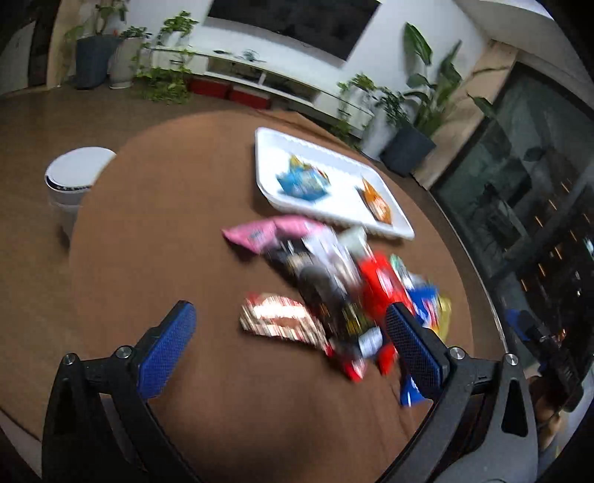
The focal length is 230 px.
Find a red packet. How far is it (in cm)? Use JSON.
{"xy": [378, 286], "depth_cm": 22.9}
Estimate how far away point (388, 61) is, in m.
1.664
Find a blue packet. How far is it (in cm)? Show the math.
Pixel: (303, 182)
Edges: (286, 171), (324, 196)
Size in pixels = sqrt((324 - 286)^2 + (196 - 171)^2) = 45 px
Physical size ≈ 7.1 cm
Depth = focal length * physical size / size in pixels = 230 * 7.1 / 45 = 36.3 cm
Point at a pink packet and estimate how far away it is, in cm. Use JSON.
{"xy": [259, 233], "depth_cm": 27.5}
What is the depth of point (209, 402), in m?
0.157
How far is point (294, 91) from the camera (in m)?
1.844
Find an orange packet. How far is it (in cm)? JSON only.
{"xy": [377, 202], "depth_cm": 43.0}
